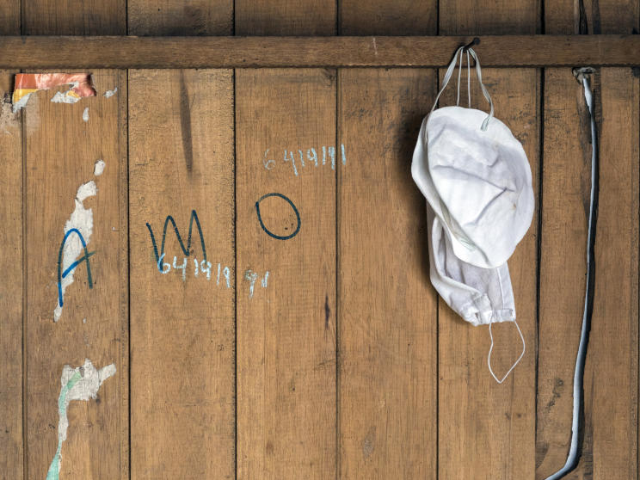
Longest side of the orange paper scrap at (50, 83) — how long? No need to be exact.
9 centimeters
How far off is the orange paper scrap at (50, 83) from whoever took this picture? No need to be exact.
72 centimeters
